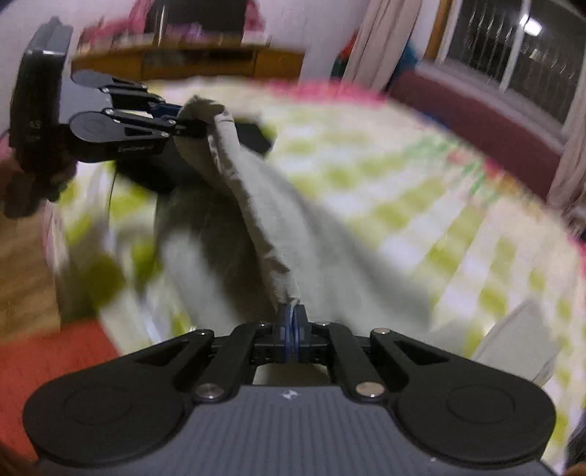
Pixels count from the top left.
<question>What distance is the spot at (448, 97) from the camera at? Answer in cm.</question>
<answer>162.0 cm</answer>
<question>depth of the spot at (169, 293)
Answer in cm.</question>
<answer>21.8 cm</answer>
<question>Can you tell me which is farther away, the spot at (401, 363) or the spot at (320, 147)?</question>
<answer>the spot at (320, 147)</answer>
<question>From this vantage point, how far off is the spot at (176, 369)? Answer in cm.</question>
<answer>6.1 cm</answer>
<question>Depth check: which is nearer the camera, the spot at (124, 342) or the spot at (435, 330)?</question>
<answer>the spot at (124, 342)</answer>
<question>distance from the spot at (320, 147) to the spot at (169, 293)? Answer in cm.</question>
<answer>38.9 cm</answer>
